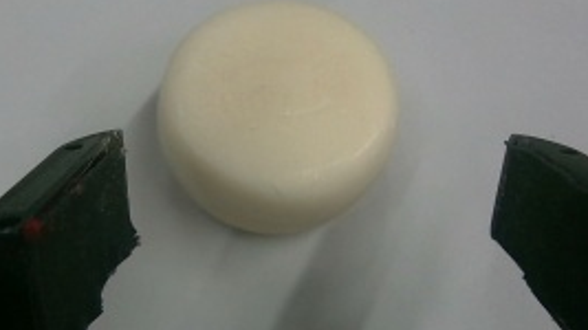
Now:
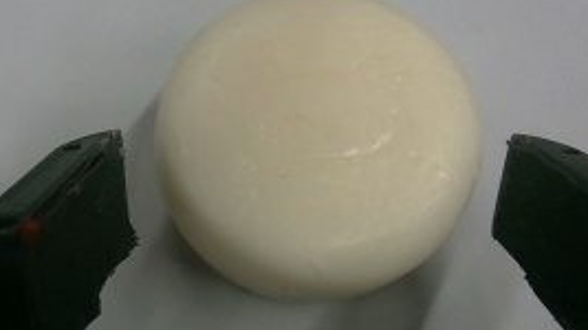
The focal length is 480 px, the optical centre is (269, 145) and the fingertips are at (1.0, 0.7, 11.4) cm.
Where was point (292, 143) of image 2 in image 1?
[259, 105]
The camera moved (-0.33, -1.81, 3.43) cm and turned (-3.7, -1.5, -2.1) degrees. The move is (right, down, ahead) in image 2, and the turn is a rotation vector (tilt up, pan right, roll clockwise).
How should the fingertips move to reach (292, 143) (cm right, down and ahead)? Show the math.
Same point in image 1: (259, 105)
Lens distortion: small
With the camera's turn undone = (259, 105) rotated by (3.7, 1.5, 2.1) degrees = (274, 73)
Shift in y = 73 - 143 = -70 px
Pixels from centre = 73 - 145 = -72 px
Depth = (focal length × move down - pixels from centre × move ahead) / shift = (480 × (-1.81) - (-72) × 3.43) / (-70) = (-868.8 - (-246.96)) / (-70) = -621.84 / (-70) = 8.9 cm
Right of the camera = (x - centre x) × depth / focal length = (292 - 269) × 8.9 / 480 = 0.4 cm
Down from the camera = (y - centre y) × depth / focal length = (143 - 145) × 8.9 / 480 = 0.0 cm
Offset = (right, down, depth) - fingertips = (0.4, 0.0, 8.9) - (1.0, 0.7, 11.4) = (-0.6, -0.7, -2.5) cm
Would closing now pinch that exact spot? maybe
